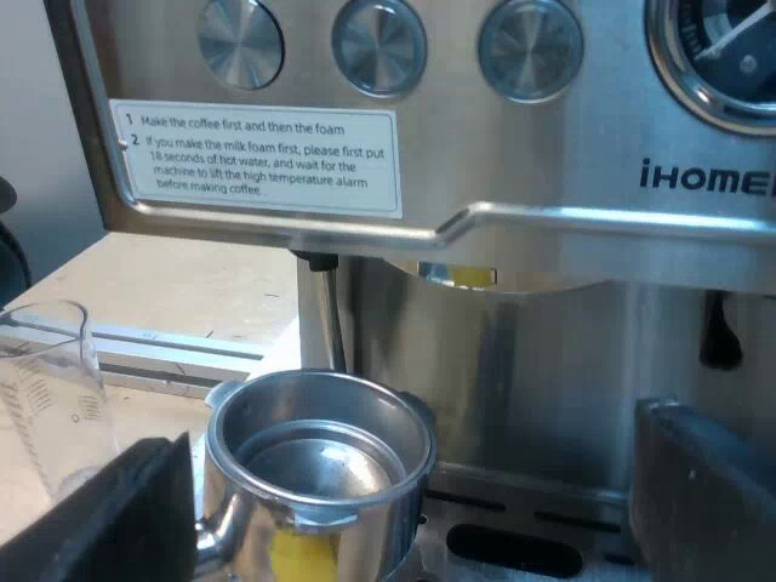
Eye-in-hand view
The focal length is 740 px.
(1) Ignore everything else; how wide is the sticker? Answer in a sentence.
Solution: It measures about 0.025 meters.
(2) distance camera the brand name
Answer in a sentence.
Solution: I'd estimate 0.146 meters.
